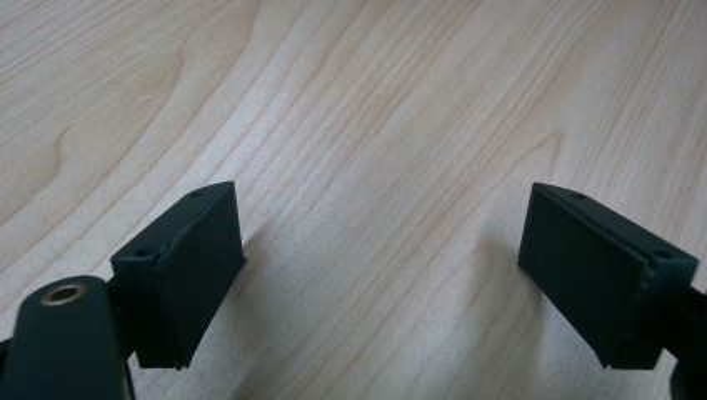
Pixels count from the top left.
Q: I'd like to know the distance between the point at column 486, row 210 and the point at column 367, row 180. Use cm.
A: About 3.7 centimetres apart.
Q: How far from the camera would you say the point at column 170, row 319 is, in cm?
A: The point at column 170, row 319 sits about 6.1 centimetres away.
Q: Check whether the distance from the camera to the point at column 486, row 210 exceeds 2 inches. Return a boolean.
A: True
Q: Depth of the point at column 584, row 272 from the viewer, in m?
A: It's roughly 0.068 metres from the lens.
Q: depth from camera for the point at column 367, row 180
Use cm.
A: Depth: 11.4 centimetres.
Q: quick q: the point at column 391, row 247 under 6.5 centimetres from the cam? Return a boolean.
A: False
